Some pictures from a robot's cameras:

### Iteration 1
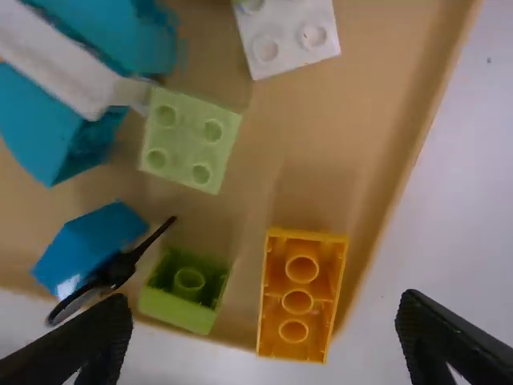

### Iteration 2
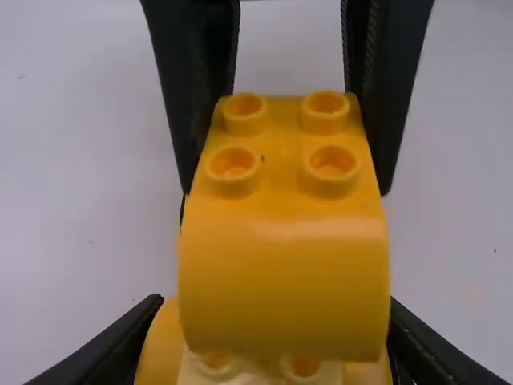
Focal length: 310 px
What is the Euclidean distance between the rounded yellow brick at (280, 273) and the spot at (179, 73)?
roughly 0.041 metres
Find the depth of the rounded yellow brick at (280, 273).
Approximately 0.048 metres.
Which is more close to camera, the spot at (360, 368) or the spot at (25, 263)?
Should be the spot at (360, 368).
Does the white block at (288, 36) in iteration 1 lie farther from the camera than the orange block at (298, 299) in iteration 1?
nope
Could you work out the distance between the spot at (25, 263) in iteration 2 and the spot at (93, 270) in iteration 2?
About 0.030 metres, straight-line.
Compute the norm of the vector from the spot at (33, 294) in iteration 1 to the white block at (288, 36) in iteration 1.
Straight line: 0.174 metres.
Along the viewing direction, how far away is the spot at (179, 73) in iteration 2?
That's 0.058 metres.
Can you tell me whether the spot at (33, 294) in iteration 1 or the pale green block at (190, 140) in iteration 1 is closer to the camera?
The pale green block at (190, 140) in iteration 1 is in front.
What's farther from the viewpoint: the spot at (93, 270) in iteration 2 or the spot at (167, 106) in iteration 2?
The spot at (93, 270) in iteration 2, by depth.
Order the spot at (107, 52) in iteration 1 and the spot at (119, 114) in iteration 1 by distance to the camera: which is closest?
I'd say the spot at (107, 52) in iteration 1.
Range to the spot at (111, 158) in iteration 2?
Close to 0.162 metres.
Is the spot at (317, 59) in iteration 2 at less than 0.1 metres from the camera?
nope
